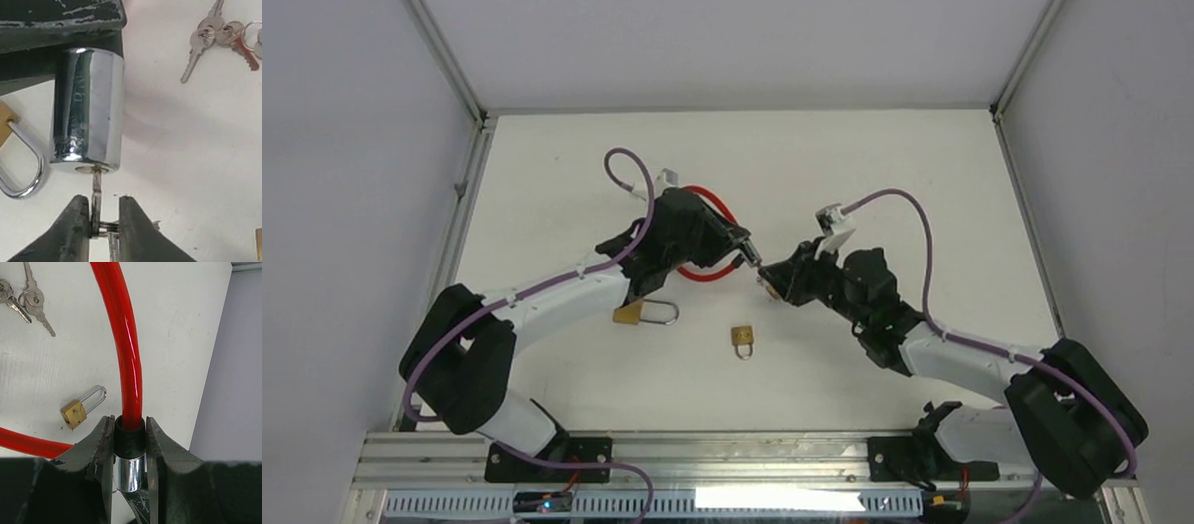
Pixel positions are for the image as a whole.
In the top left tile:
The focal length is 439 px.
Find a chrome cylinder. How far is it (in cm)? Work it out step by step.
Pixel: (88, 117)
Opposite edges: (85, 163), (91, 49)
Span in the image = sqrt((91 - 85)**2 + (163 - 49)**2) = 114 px
True span ~ 3.9 cm
Distance from the camera = focal length * true span / span in the image = 439 * 3.9 / 114 = 15.0 cm
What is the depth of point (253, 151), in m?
0.259
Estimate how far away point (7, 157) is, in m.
0.368
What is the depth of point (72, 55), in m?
0.150
